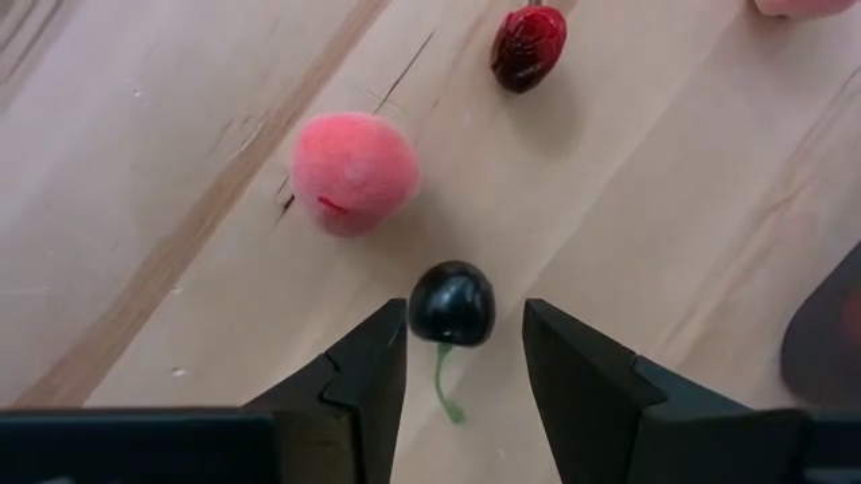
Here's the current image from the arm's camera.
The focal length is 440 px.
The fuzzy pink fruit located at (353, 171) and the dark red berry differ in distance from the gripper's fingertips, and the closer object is the fuzzy pink fruit.
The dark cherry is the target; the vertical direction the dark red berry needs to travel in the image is down.
